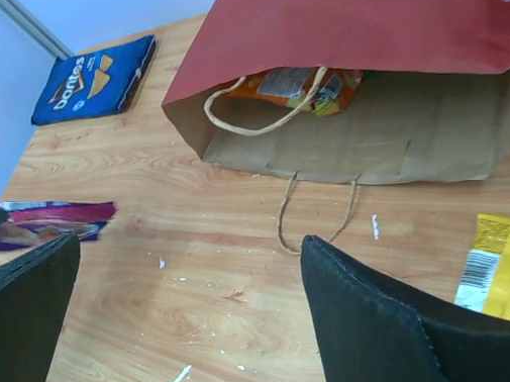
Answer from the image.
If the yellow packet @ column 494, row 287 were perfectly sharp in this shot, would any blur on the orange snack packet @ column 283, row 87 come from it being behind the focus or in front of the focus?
behind the focus
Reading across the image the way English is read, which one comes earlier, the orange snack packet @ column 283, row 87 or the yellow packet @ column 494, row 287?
the orange snack packet
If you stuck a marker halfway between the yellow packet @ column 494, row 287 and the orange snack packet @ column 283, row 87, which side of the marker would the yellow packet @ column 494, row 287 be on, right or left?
right
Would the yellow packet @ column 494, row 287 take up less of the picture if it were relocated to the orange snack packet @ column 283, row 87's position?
yes
